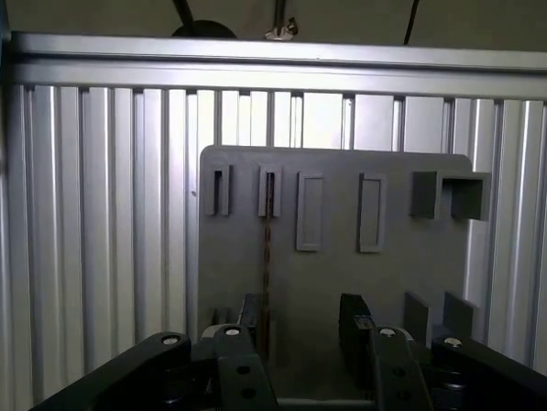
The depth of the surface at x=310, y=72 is 27 cm.
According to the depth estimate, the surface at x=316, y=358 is 28 cm from the camera.
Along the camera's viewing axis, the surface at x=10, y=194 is 27 cm out.
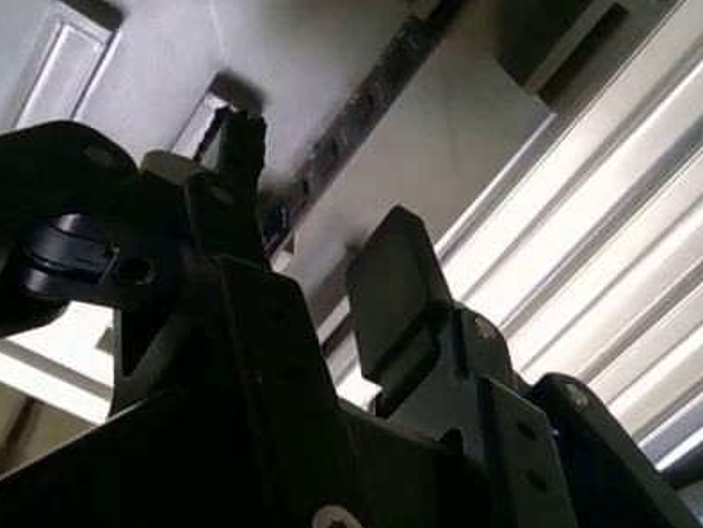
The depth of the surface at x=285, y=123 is 21 cm.
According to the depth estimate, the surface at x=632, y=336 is 27 cm from the camera.
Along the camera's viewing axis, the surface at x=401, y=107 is 21 cm out.
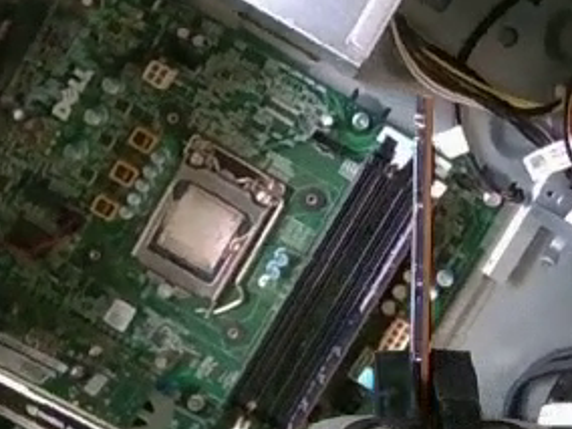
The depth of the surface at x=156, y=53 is 37 cm.
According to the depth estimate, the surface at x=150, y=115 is 38 cm from the camera.
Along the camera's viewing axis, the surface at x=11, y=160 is 39 cm out.
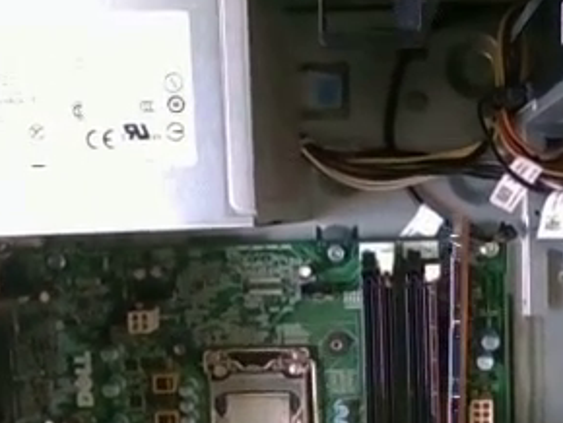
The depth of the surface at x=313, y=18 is 38 cm.
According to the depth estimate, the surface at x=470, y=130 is 36 cm from the camera.
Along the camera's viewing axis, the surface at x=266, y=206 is 24 cm out.
